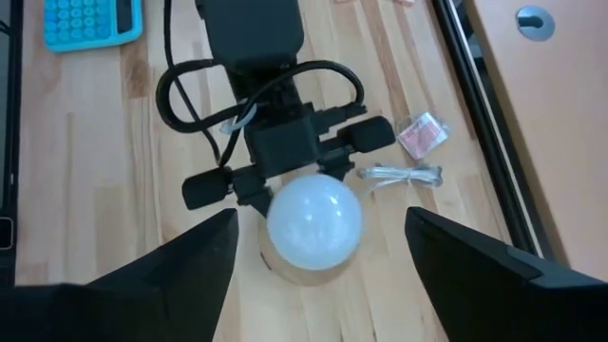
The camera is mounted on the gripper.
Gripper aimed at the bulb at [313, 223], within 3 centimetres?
No.
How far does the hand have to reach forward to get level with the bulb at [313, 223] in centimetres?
7.4 centimetres more.
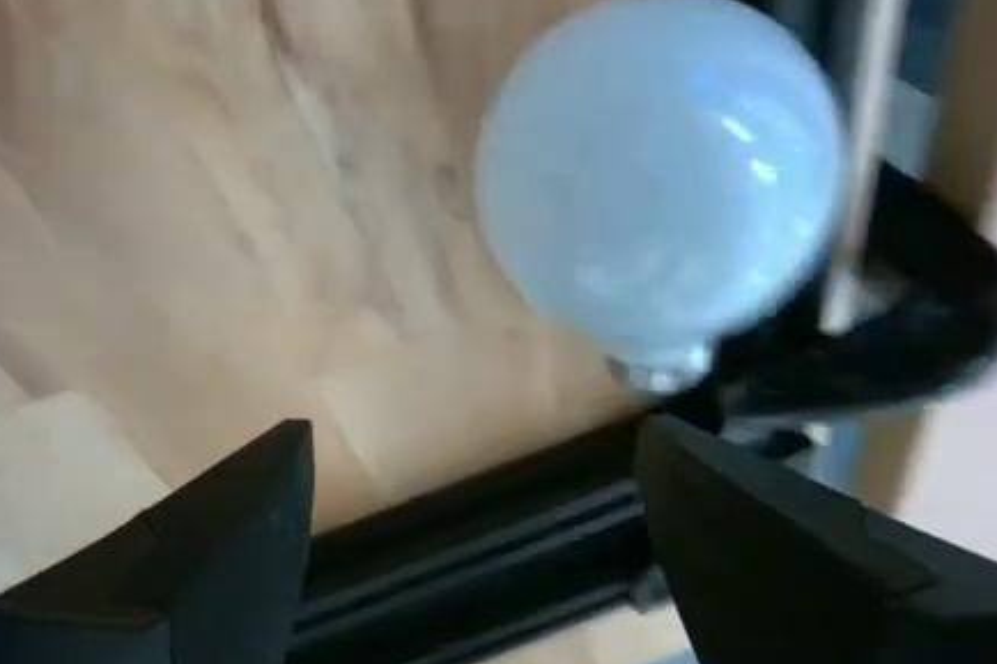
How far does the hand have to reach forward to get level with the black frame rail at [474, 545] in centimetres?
8.3 centimetres more.
